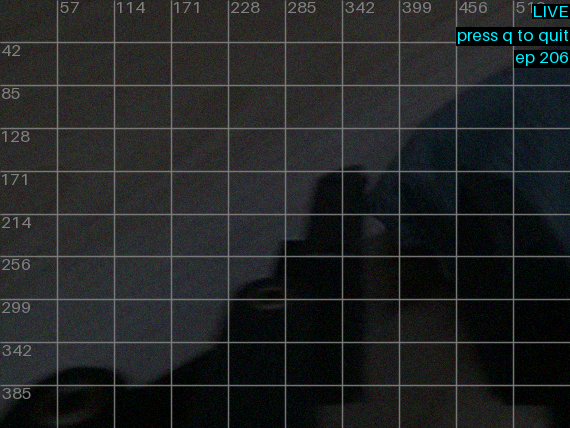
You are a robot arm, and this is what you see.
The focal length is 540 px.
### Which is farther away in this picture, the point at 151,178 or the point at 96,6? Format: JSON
{"estimate": "point at 96,6"}

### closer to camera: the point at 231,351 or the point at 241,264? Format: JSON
{"estimate": "point at 231,351"}

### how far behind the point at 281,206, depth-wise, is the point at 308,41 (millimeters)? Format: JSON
{"estimate_mm": 22}

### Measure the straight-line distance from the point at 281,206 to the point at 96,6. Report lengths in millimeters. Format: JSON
{"estimate_mm": 87}

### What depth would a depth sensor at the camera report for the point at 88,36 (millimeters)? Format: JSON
{"estimate_mm": 162}

